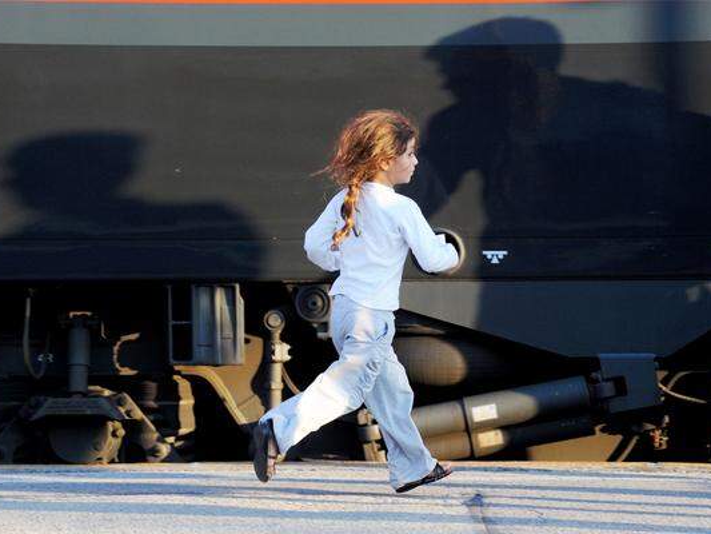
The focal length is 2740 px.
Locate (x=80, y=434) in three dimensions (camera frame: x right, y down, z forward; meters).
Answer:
(-1.27, 0.78, 12.69)

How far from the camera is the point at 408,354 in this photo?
12.4 m

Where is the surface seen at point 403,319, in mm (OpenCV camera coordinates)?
(212, 233, 12111)

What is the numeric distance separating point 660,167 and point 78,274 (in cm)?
256

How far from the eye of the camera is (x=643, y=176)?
11.9 meters

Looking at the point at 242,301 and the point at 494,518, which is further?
the point at 242,301

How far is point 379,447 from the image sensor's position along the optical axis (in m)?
12.6

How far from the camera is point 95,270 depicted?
1184 cm

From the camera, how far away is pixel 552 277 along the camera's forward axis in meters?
11.8

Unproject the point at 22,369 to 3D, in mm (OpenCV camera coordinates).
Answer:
(-1552, 475, 12749)

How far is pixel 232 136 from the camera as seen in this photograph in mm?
11864

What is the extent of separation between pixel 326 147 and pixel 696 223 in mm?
1640

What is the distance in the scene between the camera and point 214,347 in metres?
12.1

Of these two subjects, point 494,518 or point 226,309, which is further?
point 226,309

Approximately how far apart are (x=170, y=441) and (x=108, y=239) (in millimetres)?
1337

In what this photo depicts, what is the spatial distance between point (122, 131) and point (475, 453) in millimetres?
2219

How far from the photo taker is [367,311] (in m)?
9.06

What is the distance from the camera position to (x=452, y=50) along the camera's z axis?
38.9ft

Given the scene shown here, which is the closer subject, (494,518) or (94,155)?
(494,518)

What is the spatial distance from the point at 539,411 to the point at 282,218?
1.49 m

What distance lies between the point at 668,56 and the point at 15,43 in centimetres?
283
